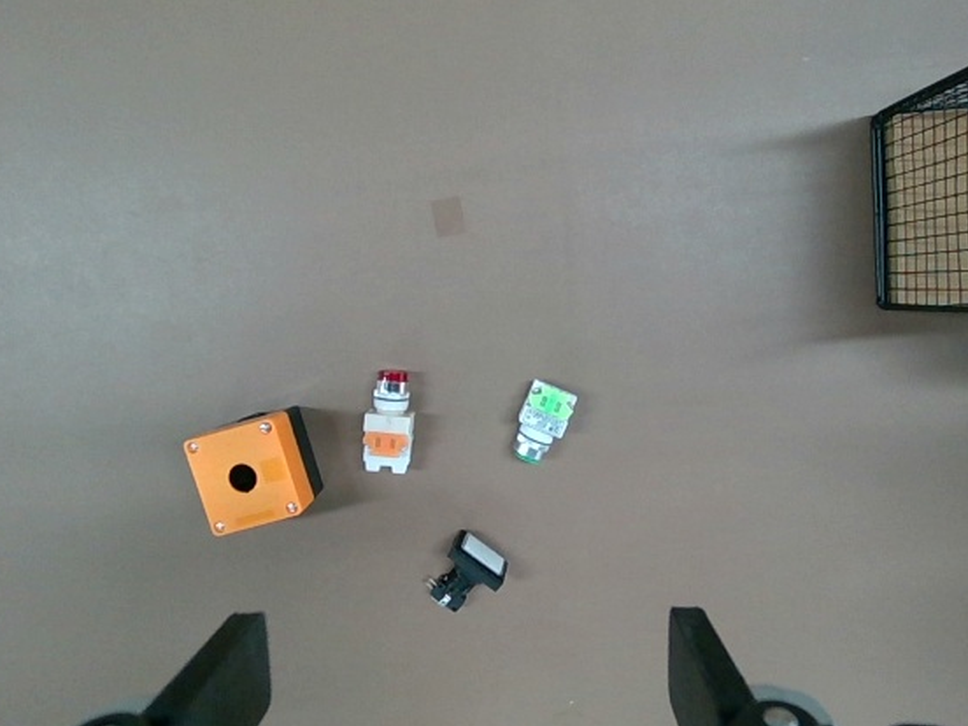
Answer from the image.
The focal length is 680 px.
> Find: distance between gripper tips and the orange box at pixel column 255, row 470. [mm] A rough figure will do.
402 millimeters
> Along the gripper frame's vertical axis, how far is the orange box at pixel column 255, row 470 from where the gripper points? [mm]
down by 47 millimeters
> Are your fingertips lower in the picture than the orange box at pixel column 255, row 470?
yes
